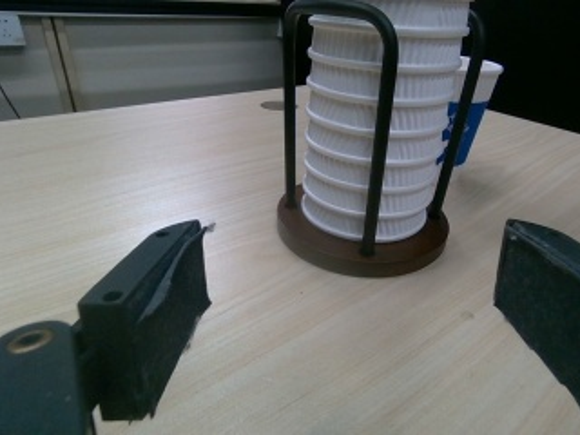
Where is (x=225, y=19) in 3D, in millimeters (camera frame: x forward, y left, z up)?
(1671, 269, 838)

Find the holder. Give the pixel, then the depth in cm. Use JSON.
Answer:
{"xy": [354, 251], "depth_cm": 21.0}

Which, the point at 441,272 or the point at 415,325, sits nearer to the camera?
the point at 415,325

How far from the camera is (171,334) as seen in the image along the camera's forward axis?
8.2 cm

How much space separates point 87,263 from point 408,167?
0.576ft

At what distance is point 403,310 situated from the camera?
18.6 cm

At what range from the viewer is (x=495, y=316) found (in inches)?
7.23

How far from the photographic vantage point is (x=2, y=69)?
1302 mm

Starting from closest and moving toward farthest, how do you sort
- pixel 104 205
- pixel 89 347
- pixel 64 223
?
pixel 89 347 < pixel 64 223 < pixel 104 205

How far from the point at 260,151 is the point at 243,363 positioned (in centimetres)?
23.8

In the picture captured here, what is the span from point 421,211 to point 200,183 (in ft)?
0.54

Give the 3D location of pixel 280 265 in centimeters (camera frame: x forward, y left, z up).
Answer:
(21.6, 0.5, -2.6)

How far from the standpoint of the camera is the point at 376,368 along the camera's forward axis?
6.21 inches

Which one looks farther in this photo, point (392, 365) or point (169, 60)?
point (169, 60)

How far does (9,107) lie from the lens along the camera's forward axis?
1353 millimetres

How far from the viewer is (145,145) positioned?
0.37 m

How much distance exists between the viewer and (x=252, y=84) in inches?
74.07

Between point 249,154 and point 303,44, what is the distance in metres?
1.25
